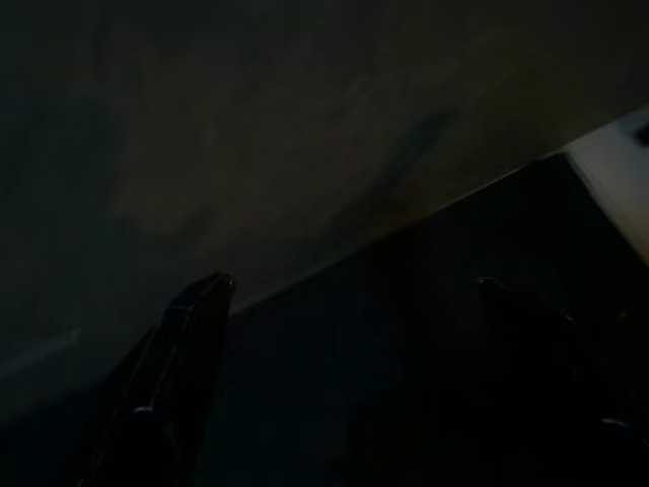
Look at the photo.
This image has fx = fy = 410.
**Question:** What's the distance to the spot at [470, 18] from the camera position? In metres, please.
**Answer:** 0.260 metres

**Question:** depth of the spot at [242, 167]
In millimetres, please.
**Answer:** 295 millimetres

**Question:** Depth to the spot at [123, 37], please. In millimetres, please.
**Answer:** 163 millimetres

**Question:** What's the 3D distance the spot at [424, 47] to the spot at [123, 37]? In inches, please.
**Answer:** 7.2 inches

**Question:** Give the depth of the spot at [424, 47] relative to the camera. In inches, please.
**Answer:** 10.5 inches

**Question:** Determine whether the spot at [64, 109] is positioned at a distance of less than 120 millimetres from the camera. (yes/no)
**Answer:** no

